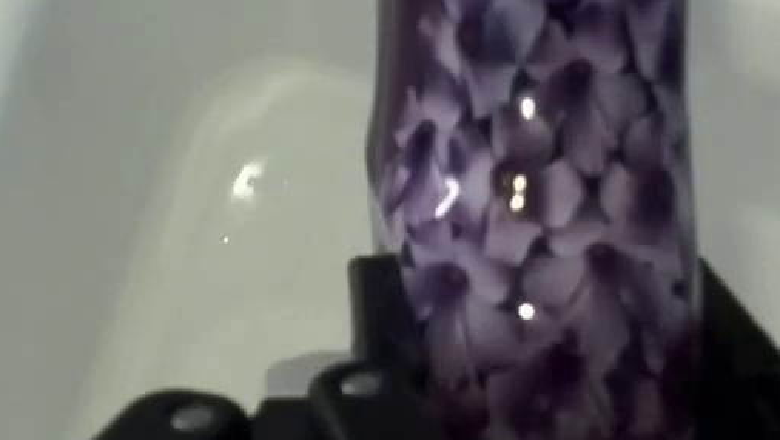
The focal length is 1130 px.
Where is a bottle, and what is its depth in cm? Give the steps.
Location: (540, 14)
Edges: (375, 96), (684, 88)
Size in pixels = √((684 − 375)² + (96 − 88)²) = 309 px
Physical size ≈ 4.0 cm
Depth = focal length × physical size / size in pixels = 1130 × 4.0 / 309 = 14.6 cm
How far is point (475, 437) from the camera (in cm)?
14.4
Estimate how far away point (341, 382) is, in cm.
12.7
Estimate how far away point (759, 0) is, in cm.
31.5
